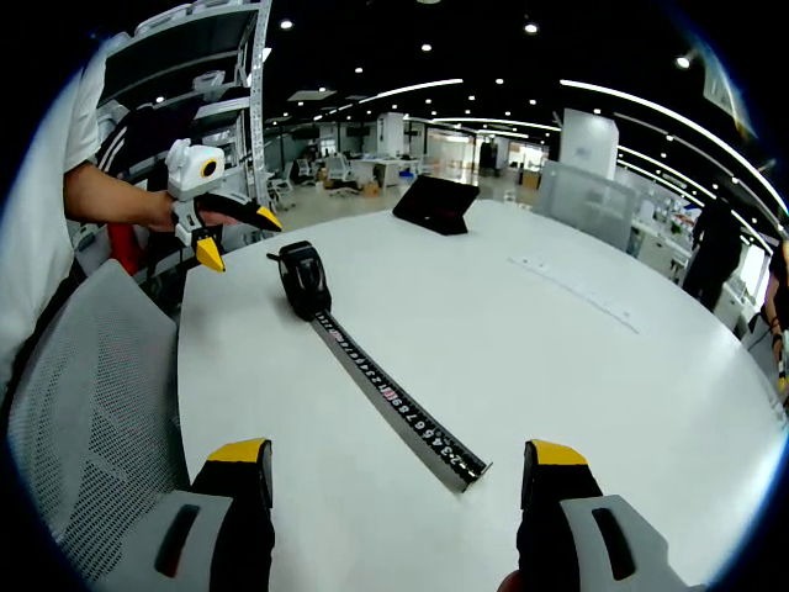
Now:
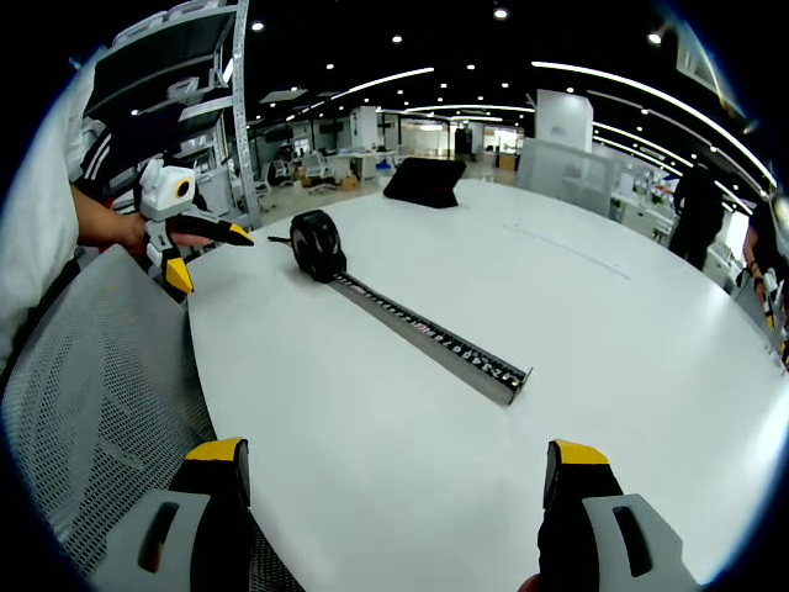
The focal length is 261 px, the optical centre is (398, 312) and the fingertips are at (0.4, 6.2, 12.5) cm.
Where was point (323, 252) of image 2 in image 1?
[306, 289]
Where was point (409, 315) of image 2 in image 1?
[381, 375]
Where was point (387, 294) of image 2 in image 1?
[365, 343]
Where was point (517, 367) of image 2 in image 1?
[478, 457]
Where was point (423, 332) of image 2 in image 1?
[389, 399]
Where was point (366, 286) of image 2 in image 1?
[345, 332]
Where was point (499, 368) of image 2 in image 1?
[460, 454]
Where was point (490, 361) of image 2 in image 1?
[451, 445]
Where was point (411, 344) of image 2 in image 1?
[375, 409]
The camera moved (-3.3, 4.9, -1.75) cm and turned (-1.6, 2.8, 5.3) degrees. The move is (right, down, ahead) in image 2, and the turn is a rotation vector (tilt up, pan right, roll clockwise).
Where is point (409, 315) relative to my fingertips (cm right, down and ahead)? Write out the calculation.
Same point in image 1: (381, 375)
Lens distortion: small
Corrected for the turn = (381, 375) rotated by (1.6, -2.8, -5.3) degrees = (374, 369)
Shift in y = 369 − 315 = 54 px
Pixels from centre = 369 − 312 = 57 px
Depth = (focal length × move down − pixels from centre × move ahead) ÷ shift = (261 × 4.9 − 57 × (-1.75)) ÷ 54 = (1278.9 − (-99.75)) ÷ 54 = 1378.65 ÷ 54 = 25.5 cm
Right of the camera ≈ 1.2 cm
Down from the camera ≈ 0.2 cm
Offset = (right, down, depth) − fingertips = (1.2, 0.2, 25.5) − (0.4, 6.2, 12.5) = (0.8, -6.0, 13.0) cm
Would the fingertips close on that exact spot? no
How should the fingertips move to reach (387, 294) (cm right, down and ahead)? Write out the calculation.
Same point in image 1: (365, 343)
Lens distortion: small
Corrected for the turn = (365, 343) rotated by (1.6, -2.8, -5.3) degrees = (355, 339)
Shift in y = 339 − 294 = 45 px
Pixels from centre = 339 − 312 = 27 px
Depth = (focal length × move down − pixels from centre × move ahead) ÷ shift = (261 × 4.9 − 27 × (-1.75)) ÷ 45 = (1278.9 − (-47.25)) ÷ 45 = 1326.15 ÷ 45 = 29.5 cm
Right of the camera = (x − centre x) × depth ÷ focal length = (387 − 398) × 29.5 ÷ 261 = -1.2 cm
Down from the camera = (y − centre y) × depth ÷ focal length = (294 − 312) × 29.5 ÷ 261 = -2.0 cm
Offset = (right, down, depth) − fingertips = (-1.2, -2.0, 29.5) − (0.4, 6.2, 12.5) = (-1.6, -8.2, 17.0) cm
Would the fingertips close on that exact spot? no
